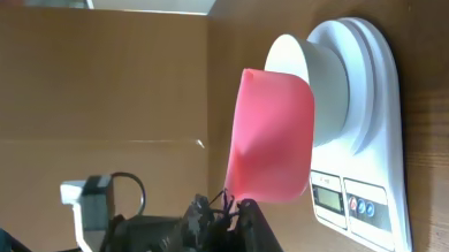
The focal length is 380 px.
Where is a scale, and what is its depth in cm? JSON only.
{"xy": [356, 178], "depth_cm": 35.5}
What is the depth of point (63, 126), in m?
1.083
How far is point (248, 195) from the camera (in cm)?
10.4
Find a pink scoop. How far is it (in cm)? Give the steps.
Position in the image: (269, 165)
Opposite edges: (264, 201), (281, 74)
Size in the image = sqrt((281 - 264)**2 + (201 - 74)**2) = 128 px
Real size ~ 3.8 cm
Distance from the camera = focal length * real size / size in the image = 380 * 3.8 / 128 = 11.3 cm
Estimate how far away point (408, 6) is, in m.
0.325
